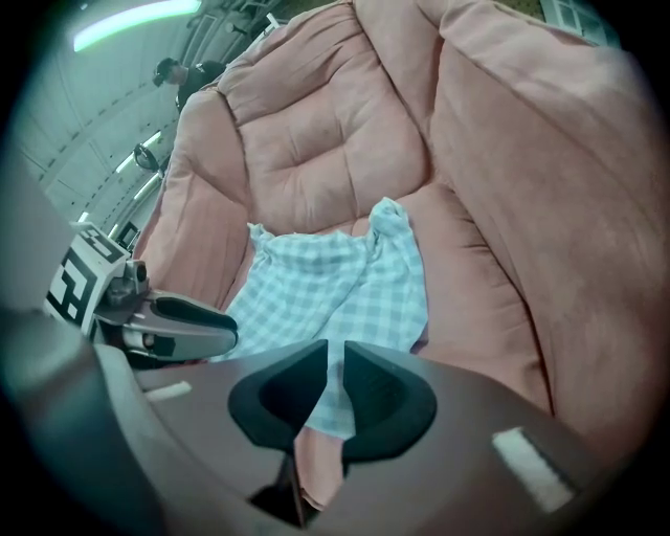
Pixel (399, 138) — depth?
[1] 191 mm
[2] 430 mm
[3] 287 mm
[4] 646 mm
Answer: 1
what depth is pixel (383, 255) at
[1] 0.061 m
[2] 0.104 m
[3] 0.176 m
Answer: 3
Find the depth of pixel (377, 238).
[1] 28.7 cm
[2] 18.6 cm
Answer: 2
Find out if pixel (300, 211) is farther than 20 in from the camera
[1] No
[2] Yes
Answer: 1
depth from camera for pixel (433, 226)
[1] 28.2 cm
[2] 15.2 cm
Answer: 2
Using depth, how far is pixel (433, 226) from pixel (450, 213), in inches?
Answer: 1.0 in
